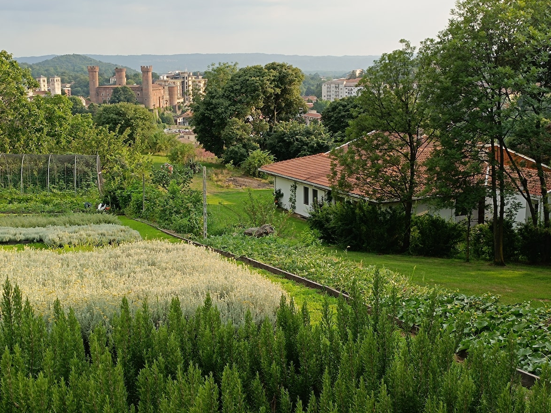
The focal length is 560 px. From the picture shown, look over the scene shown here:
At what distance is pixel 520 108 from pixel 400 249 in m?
6.77

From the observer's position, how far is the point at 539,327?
716cm

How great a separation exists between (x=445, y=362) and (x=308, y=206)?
2347cm

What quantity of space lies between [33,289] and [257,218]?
9914 millimetres

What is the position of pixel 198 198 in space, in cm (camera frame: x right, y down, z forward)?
(-234, -26, 1698)

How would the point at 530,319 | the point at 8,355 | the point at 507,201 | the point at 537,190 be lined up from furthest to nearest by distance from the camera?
1. the point at 537,190
2. the point at 507,201
3. the point at 530,319
4. the point at 8,355

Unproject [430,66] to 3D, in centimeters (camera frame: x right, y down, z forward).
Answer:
(483, -438, 1740)

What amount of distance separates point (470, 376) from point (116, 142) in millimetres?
28293

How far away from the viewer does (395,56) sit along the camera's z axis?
1798cm

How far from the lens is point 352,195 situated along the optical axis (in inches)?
857

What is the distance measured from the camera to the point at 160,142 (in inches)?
2106

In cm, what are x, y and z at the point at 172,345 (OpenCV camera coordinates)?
(-92, 125, 497)

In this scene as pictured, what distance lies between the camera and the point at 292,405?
197 inches

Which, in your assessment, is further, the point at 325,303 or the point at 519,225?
the point at 519,225

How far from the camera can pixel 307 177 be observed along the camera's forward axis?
2802 cm

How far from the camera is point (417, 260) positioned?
1760 cm

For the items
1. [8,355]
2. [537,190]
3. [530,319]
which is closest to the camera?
[8,355]

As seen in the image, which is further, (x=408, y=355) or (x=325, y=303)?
(x=325, y=303)

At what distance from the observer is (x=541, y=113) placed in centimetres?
1469

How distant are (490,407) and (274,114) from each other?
148ft

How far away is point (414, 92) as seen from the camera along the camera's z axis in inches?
721

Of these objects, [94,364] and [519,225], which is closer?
[94,364]

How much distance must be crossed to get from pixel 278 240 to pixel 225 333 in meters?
8.76
